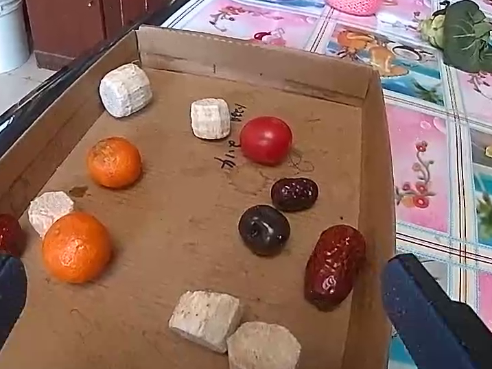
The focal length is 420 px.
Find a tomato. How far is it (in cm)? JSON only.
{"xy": [265, 136], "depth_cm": 26.0}
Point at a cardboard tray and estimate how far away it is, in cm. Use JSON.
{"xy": [78, 343], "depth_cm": 17.5}
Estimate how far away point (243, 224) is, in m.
0.215
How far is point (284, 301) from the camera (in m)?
0.196
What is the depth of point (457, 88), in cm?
36.8
